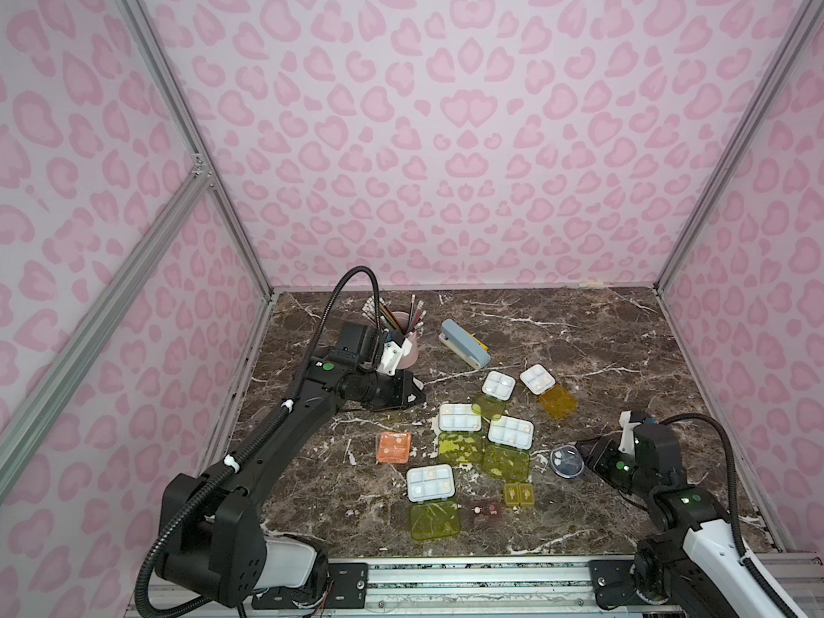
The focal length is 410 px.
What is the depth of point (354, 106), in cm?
88.7
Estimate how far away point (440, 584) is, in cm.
76.7
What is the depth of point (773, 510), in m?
0.876
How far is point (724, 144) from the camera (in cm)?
94.2
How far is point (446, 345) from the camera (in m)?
1.097
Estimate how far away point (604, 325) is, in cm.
114.5
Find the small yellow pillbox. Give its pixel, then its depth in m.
(515, 493), 0.839 m
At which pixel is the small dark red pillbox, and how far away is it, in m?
(486, 508), 0.846 m
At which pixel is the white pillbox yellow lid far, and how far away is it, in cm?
(559, 403), 99.2 cm
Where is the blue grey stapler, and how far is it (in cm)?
(456, 338), 105.2 cm
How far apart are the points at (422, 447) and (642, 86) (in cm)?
89.7
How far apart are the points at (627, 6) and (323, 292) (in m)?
0.973
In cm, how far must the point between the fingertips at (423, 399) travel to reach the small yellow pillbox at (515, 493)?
27.0
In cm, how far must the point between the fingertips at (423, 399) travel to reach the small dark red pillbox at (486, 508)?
26.4
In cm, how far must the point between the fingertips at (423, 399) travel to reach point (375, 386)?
14.4
